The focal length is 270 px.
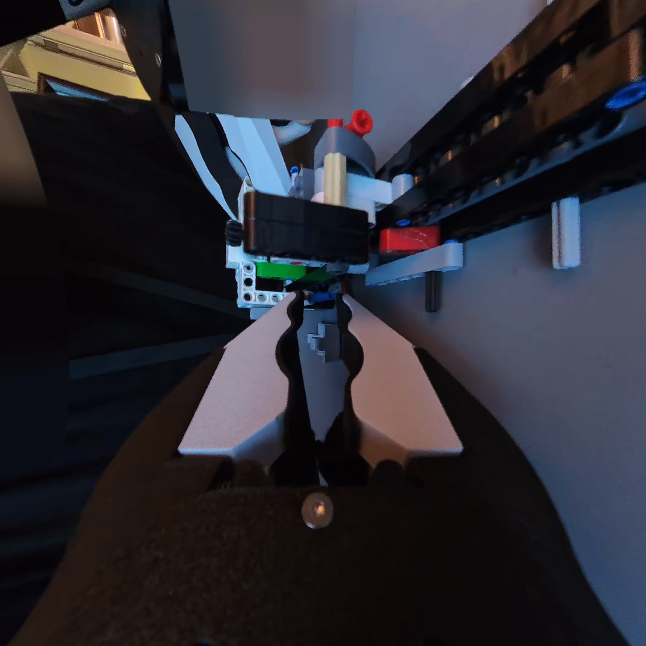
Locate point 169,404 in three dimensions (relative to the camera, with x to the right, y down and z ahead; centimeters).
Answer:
(-4.2, 2.2, 7.5)

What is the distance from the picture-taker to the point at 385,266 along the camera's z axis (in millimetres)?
121

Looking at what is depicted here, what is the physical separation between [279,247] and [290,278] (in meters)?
0.09

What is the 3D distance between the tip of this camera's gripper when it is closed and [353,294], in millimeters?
23

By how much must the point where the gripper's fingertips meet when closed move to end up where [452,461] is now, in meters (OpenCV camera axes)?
(0.030, 0.046, -0.091)

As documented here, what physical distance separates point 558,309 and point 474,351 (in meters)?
0.03

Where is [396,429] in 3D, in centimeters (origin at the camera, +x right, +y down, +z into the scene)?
(1.8, 2.7, 6.8)

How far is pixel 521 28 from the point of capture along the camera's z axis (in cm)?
7.6

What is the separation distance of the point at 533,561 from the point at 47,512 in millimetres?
278

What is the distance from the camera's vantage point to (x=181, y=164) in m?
0.30

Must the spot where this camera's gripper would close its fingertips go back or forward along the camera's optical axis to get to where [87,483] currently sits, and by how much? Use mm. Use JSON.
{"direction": "forward", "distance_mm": 46}

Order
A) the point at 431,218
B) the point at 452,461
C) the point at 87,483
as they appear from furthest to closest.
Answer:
the point at 87,483
the point at 431,218
the point at 452,461

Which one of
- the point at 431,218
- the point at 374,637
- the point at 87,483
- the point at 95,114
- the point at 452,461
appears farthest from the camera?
the point at 95,114

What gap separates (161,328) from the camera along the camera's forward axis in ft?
0.84

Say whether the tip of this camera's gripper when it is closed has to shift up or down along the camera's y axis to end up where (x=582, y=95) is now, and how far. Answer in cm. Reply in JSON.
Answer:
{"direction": "up", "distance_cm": 2.5}

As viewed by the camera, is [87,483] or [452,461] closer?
[452,461]

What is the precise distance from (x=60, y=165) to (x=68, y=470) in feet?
0.81

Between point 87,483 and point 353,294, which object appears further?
point 87,483

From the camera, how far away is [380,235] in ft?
0.34

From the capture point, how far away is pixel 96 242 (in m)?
0.23

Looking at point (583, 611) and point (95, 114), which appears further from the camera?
point (95, 114)

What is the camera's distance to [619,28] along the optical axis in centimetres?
4.3

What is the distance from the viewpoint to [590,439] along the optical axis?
63mm

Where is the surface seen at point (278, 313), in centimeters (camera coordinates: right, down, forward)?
(-1.9, -0.4, 11.3)

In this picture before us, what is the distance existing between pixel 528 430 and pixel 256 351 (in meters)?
0.08

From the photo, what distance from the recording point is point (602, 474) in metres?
0.06

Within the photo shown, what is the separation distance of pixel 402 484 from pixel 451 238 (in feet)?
0.25
